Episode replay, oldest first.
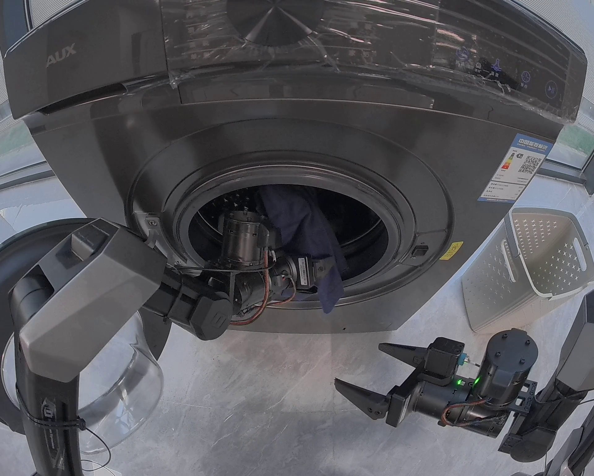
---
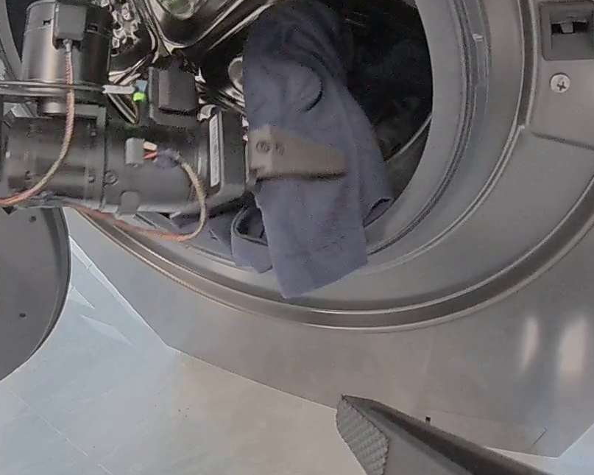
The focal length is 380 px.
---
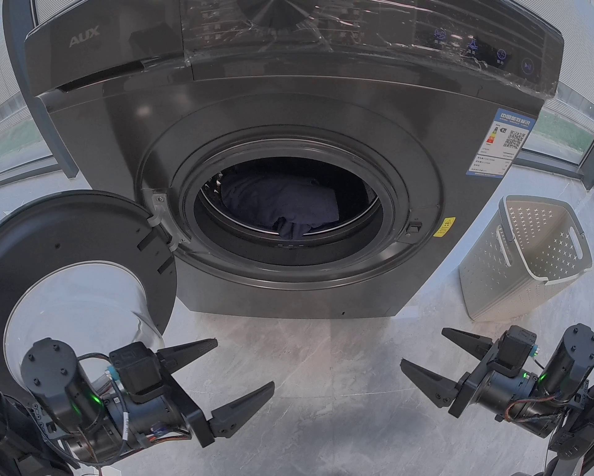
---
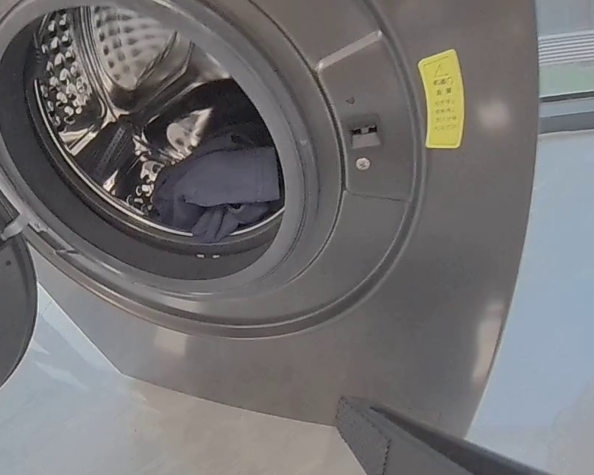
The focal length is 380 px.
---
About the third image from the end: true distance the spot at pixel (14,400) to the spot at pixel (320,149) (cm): 84.6
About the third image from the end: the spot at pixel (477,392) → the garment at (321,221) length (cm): 23.9
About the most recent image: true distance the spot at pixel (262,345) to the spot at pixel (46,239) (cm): 29.3
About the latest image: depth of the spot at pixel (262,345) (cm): 42.7
